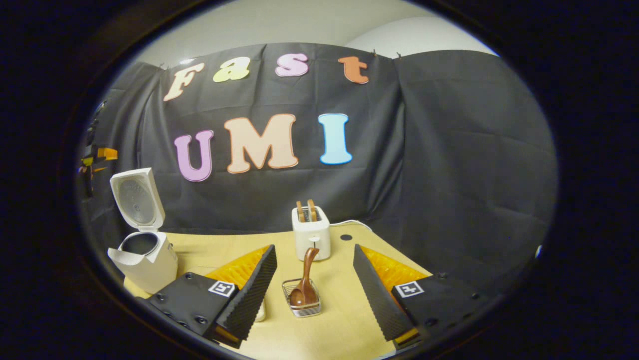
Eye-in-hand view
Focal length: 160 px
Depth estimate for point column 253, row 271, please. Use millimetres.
Estimated at 91 mm.
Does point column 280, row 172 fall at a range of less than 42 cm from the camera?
no
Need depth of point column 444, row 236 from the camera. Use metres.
Depth: 0.633 m.
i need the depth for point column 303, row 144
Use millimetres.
806 mm or so.
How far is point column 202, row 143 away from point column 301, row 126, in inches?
21.9 in or so.
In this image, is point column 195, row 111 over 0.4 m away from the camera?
yes
